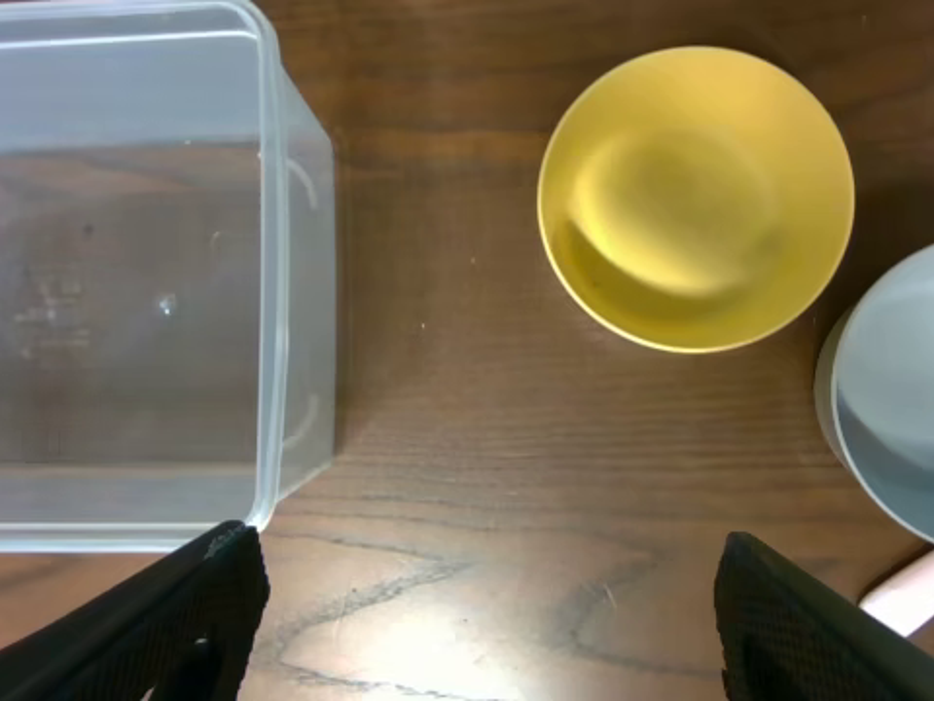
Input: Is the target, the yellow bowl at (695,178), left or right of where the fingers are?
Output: right
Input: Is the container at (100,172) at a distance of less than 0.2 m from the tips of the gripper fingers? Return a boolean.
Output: false
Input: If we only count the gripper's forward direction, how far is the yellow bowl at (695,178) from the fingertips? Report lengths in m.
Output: 0.220 m
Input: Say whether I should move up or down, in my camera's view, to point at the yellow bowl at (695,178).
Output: up
